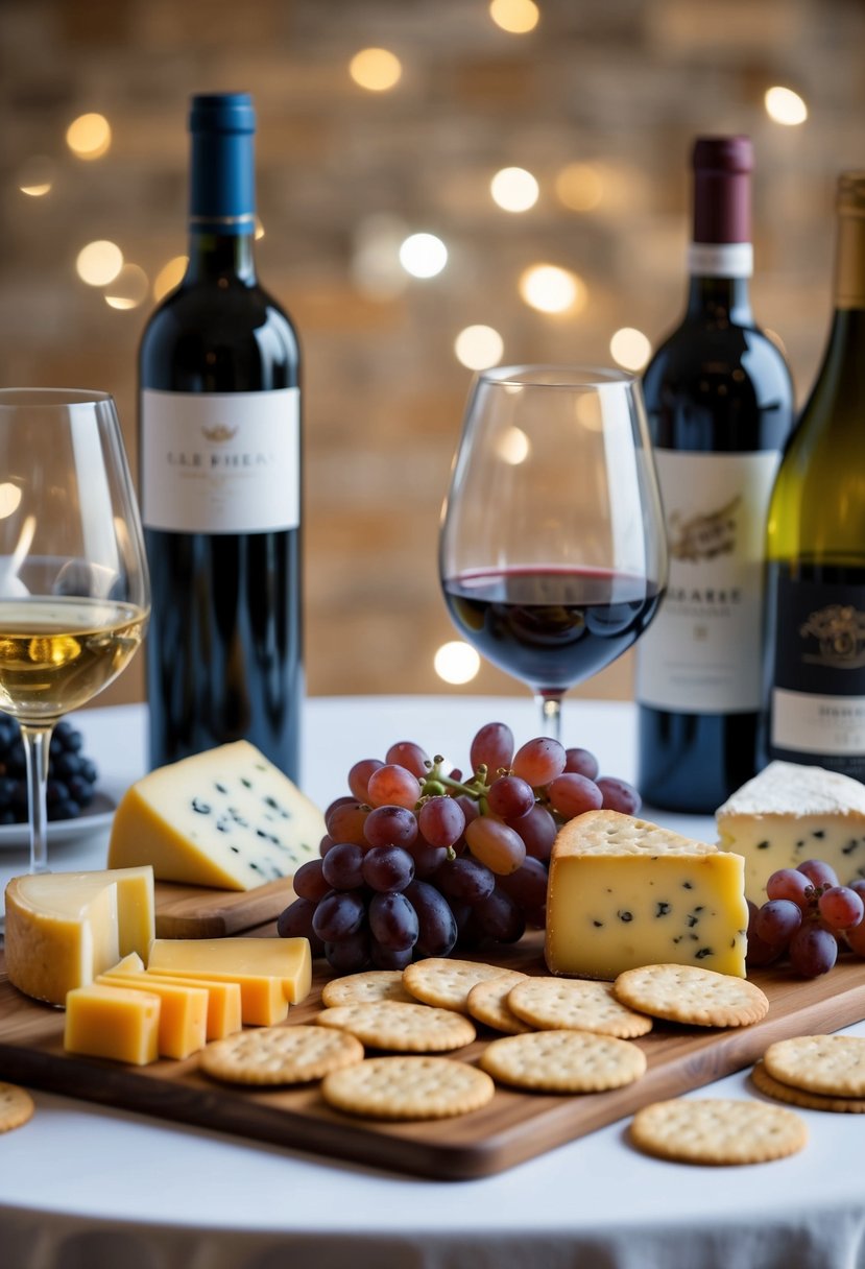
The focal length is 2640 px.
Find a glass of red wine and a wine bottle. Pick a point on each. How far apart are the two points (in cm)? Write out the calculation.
Glass of red wine: at (553, 526), depth ≈ 113.4 cm
Wine bottle: at (221, 474), depth ≈ 118.3 cm
Gap in the image plane ≈ 14.9 cm
Depth gap = 118.3 − 113.4 = 4.9 cm
Distance = √(gap in the image plane² + depth gap²) = √(14.9² + 4.9²) = 15.7 cm
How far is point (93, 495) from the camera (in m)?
1.047
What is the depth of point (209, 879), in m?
1.099
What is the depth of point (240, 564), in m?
1.207
